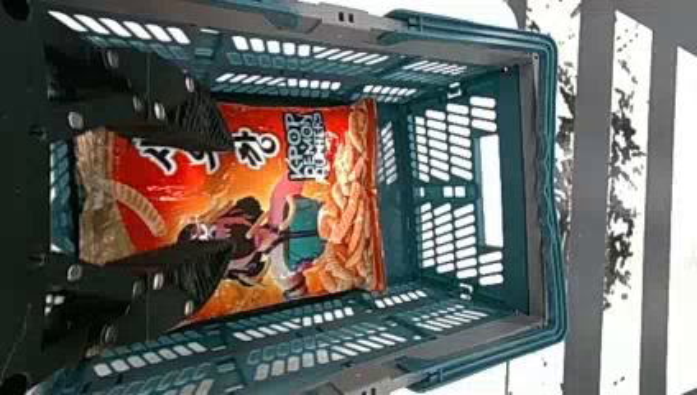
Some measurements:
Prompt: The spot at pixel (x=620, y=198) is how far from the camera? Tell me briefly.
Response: Maybe 1.98 m.

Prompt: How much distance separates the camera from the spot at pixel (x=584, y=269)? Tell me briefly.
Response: The camera is 1.81 m from the spot at pixel (x=584, y=269).

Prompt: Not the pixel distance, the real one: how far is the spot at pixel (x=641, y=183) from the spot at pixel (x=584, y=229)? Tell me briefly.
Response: Looks like 0.63 m.

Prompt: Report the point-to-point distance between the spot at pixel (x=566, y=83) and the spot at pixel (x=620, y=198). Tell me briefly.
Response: Close to 0.76 m.

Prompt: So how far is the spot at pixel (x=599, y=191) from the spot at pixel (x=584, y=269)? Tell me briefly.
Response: About 0.42 m, straight-line.

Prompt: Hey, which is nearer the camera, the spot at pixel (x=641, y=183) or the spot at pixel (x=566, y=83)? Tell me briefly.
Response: That's the spot at pixel (x=566, y=83).

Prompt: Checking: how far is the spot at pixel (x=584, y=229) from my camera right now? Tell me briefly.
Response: Maybe 1.81 m.

